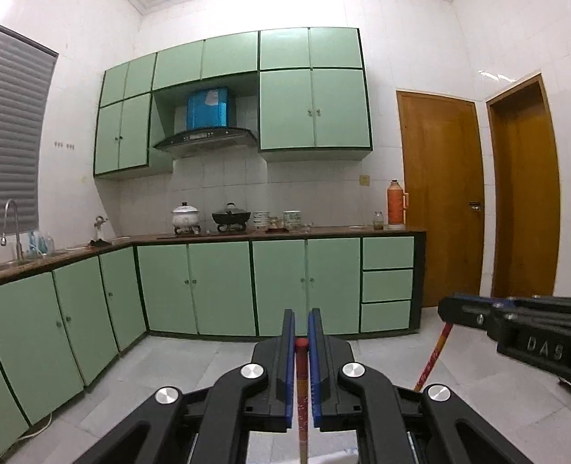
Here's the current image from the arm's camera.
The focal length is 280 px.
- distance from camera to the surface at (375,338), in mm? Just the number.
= 1829
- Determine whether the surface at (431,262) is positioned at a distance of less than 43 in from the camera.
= Nope
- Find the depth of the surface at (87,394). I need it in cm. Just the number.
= 108.9
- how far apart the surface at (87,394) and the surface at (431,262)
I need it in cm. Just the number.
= 286.8
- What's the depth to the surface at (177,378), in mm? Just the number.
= 1414
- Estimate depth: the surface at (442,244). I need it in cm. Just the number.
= 226.0
